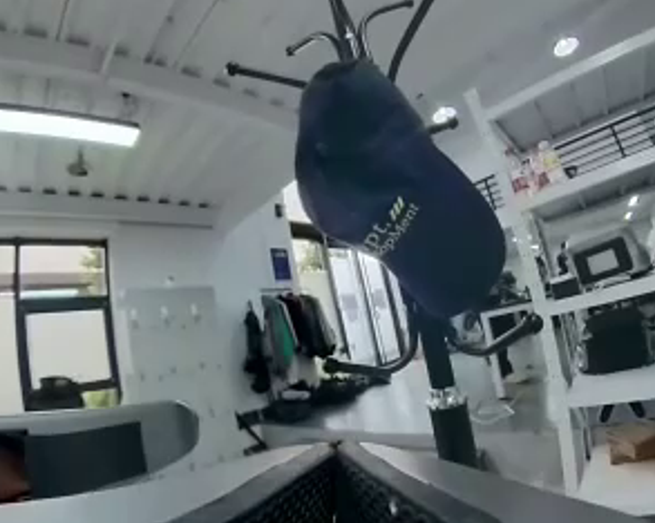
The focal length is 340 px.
Query: Depth to the surface at (280, 235), please. (Unit: inches)
Result: Approximately 171.8 inches.
Query: How much more distant from the viewpoint is the surface at (499, 148) than the surface at (79, 459), in inches?
Result: Approximately 43.8 inches.
Query: need distance the surface at (280, 235) to the surface at (499, 148)
(Unit: inches)
Result: Approximately 134.5 inches.
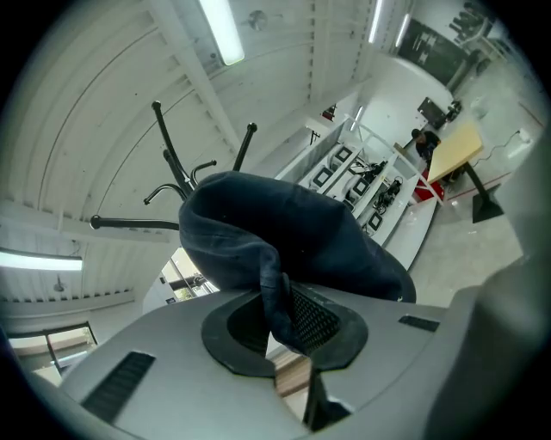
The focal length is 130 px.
Query: Depth to the surface at (320, 182), please. (Unit: inches)
Result: Approximately 54.0 inches.
Query: How much more distant from the viewpoint is the surface at (166, 300) than the surface at (364, 223), in inches?
Result: Approximately 38.5 inches.
Query: need distance the surface at (353, 111) to the surface at (320, 182)
(Unit: inches)
Result: Approximately 180.8 inches.
